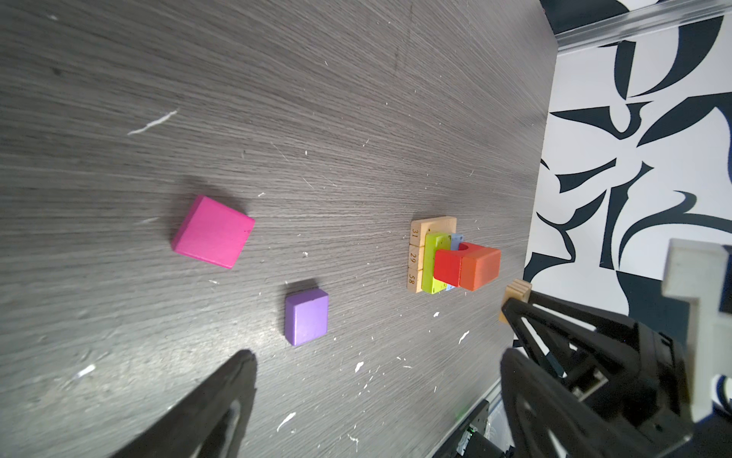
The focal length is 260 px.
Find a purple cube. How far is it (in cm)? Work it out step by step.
Position in the image: (306, 306)
Endpoints: (285, 316), (327, 317)
Size in the image = √((327 − 285)² + (317 − 316)²) = 42 px
Actual size ≈ 3.1 cm
Distance from the camera = focal length × actual size / size in the image = 260 × 3.1 / 42 = 19.2 cm
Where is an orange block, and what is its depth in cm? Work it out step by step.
Position in the image: (471, 264)
Endpoints: (435, 259), (498, 272)
Size in the image = √((498 − 435)² + (272 − 259)²) = 64 px
Actual size ≈ 6.5 cm
Distance from the camera = focal length × actual size / size in the image = 260 × 6.5 / 64 = 26.4 cm
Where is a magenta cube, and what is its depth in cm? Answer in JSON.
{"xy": [214, 231], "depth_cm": 13.7}
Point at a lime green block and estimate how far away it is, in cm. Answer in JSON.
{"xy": [438, 241], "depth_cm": 27.4}
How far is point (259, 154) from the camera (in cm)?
16.2
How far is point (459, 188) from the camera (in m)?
0.34
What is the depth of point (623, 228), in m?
0.54
